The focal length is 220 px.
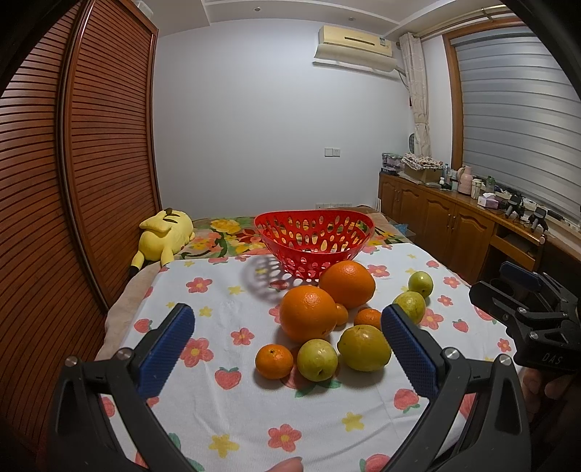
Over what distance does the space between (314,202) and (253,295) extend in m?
2.075

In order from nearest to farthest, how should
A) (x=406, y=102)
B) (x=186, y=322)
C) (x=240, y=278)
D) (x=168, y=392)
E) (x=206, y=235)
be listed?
1. (x=186, y=322)
2. (x=168, y=392)
3. (x=240, y=278)
4. (x=206, y=235)
5. (x=406, y=102)

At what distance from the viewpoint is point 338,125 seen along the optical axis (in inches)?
80.66

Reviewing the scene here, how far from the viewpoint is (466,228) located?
118.5cm

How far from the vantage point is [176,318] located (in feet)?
0.293

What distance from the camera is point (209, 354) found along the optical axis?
10.49 inches

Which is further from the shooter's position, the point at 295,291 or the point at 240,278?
the point at 240,278

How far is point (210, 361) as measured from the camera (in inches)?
10.08

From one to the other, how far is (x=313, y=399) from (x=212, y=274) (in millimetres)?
330

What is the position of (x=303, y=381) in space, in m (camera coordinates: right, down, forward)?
(0.019, 0.172, 0.235)

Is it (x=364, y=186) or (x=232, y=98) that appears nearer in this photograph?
(x=232, y=98)

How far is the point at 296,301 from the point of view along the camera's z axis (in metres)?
0.274

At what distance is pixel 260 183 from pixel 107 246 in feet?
5.602

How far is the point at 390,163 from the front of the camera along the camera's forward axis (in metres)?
2.101

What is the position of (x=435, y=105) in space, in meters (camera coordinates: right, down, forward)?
(1.506, -1.387, 1.579)

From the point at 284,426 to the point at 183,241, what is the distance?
106.2cm

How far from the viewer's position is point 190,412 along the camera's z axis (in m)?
0.181

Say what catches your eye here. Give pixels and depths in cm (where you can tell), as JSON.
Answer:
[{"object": "red perforated basket", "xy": [314, 240], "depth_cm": 56.0}, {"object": "yellow plush toy", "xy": [165, 232], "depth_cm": 93.5}, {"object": "wooden slatted wardrobe", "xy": [73, 174]}, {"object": "flowered tablecloth", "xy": [218, 316], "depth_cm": 34.0}]
